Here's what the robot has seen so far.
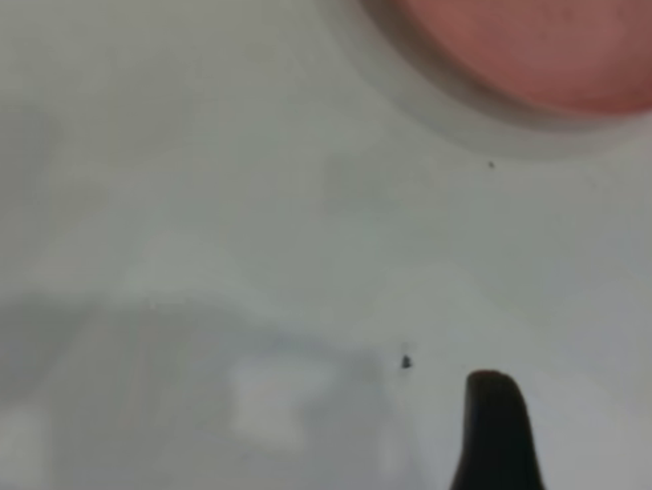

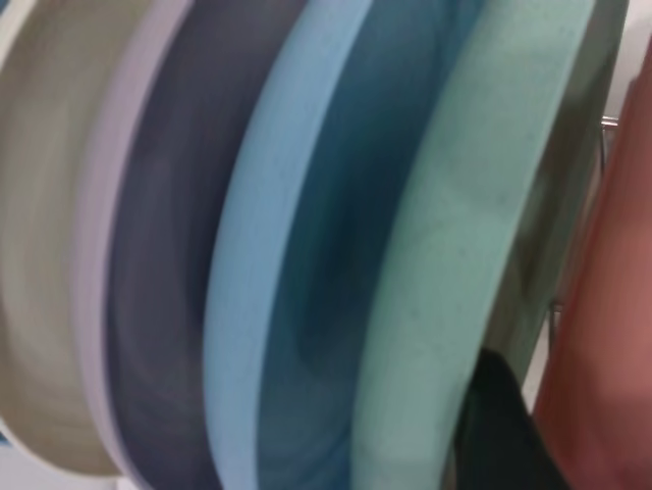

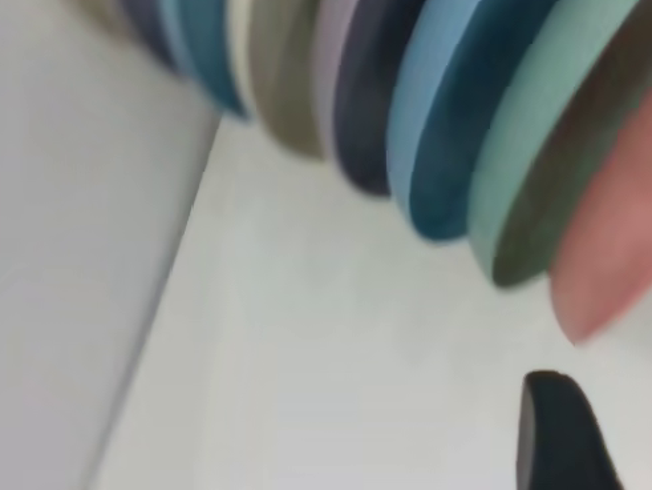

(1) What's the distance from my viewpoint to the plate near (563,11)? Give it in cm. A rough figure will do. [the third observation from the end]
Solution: 34
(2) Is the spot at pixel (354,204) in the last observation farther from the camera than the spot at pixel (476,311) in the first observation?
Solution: Yes.
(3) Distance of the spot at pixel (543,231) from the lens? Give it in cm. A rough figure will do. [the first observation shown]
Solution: 33
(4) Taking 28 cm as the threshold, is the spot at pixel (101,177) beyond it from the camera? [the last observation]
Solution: Yes.
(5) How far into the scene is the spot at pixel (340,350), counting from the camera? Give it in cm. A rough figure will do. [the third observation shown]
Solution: 53
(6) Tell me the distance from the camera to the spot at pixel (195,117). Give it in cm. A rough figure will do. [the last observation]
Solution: 54
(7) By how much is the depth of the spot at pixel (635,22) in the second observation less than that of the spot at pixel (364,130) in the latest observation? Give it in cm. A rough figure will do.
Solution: 5
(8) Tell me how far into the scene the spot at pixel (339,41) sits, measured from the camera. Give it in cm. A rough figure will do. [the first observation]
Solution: 32
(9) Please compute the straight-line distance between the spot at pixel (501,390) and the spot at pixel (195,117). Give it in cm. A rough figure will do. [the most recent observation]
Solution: 26
